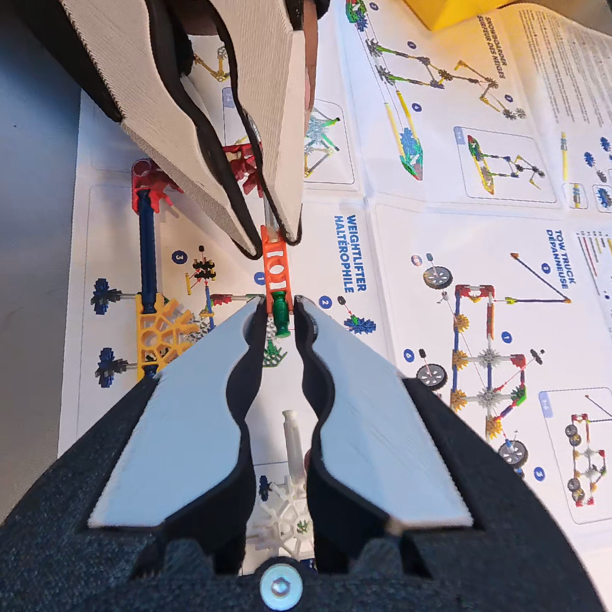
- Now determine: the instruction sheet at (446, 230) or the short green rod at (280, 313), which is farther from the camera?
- The instruction sheet
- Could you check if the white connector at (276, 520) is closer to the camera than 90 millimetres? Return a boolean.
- False
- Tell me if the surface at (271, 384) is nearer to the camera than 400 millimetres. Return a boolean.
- True
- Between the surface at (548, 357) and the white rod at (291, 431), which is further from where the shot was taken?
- The surface at (548, 357)
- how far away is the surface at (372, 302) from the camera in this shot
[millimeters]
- Approx. 197 millimetres
